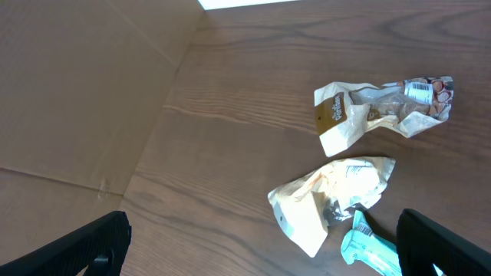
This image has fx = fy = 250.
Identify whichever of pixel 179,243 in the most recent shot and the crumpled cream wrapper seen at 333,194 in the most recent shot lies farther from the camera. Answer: Pixel 179,243 in the most recent shot
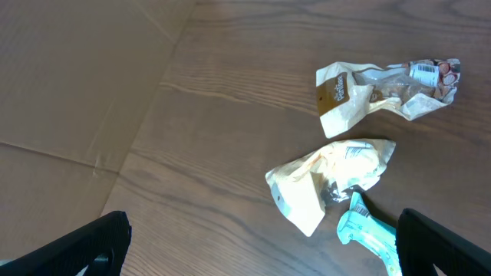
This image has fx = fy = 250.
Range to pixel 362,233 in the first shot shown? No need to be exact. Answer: 356 mm
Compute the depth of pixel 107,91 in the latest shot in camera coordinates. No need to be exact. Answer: 568 mm
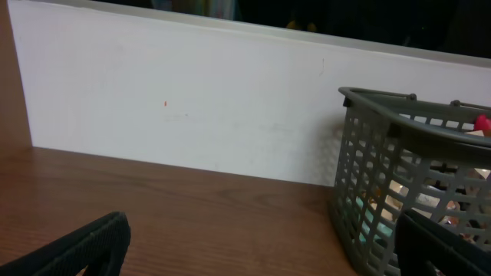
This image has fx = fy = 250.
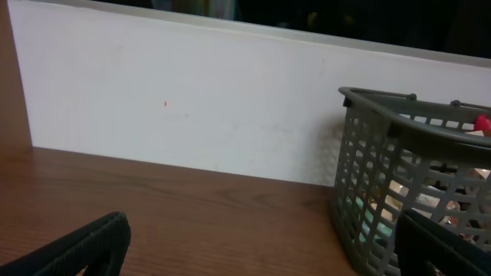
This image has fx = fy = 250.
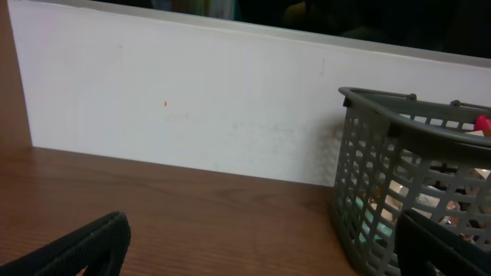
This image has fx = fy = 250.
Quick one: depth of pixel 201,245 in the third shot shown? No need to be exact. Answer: 427 mm
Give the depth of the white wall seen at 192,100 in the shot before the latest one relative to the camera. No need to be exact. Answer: 617 mm
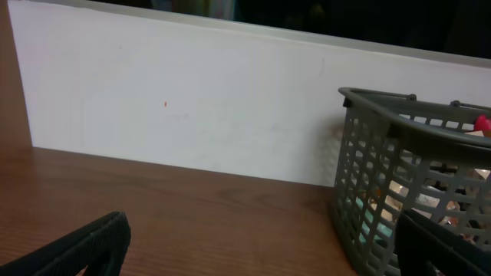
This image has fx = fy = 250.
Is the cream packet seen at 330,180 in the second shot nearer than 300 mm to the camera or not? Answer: No
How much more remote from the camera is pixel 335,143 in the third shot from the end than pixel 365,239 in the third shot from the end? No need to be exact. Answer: 268 mm
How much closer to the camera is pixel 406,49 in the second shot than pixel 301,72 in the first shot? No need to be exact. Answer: 102 mm
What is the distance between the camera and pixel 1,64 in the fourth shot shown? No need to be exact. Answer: 557 mm
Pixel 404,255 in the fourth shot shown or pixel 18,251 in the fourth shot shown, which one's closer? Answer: Pixel 404,255 in the fourth shot shown
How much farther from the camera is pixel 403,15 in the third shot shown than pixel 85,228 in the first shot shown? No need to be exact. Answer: 517 mm
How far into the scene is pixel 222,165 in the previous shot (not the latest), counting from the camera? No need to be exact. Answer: 675 mm
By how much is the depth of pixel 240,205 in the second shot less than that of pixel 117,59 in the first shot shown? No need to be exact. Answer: 101 mm
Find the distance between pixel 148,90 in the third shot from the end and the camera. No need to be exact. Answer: 612 mm
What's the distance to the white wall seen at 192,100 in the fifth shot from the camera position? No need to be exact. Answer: 617 mm
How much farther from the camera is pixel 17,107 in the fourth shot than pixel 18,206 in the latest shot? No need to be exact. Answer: 154 mm
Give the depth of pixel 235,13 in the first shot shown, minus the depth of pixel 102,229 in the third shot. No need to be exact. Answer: 648 mm
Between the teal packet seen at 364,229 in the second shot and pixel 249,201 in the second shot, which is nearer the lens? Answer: The teal packet seen at 364,229 in the second shot
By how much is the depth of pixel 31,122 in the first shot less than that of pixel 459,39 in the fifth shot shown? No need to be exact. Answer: 146 mm
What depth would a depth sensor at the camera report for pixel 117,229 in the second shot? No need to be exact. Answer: 84 mm
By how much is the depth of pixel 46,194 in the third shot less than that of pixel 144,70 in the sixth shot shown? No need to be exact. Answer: 101 mm
